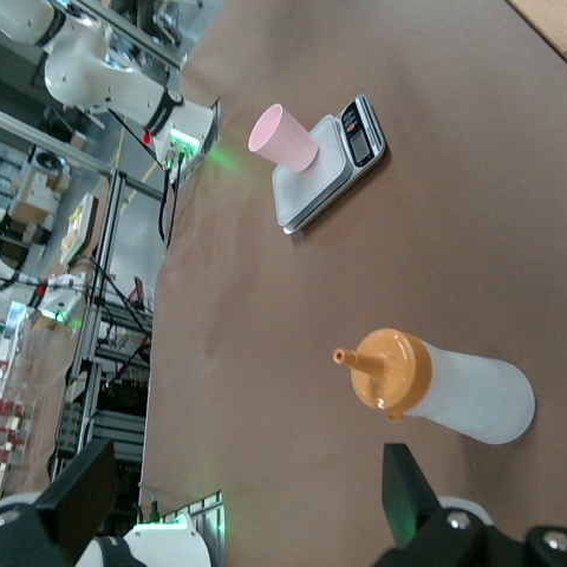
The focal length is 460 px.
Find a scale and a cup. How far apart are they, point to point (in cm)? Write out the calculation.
Scale: pixel (352, 142), depth ≈ 65.5 cm
Cup: pixel (278, 138), depth ≈ 63.6 cm
Gap in the image plane ≈ 10.7 cm
Depth gap = 65.5 - 63.6 = 1.9 cm
Straight-line distance = √(gap in the image plane² + depth gap²) = √(10.7² + 1.9²) = 10.9 cm
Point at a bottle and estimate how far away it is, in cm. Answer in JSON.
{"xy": [477, 396], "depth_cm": 32.6}
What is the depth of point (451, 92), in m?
0.563
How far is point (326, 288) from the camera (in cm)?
62.0
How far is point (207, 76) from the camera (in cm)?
141.2
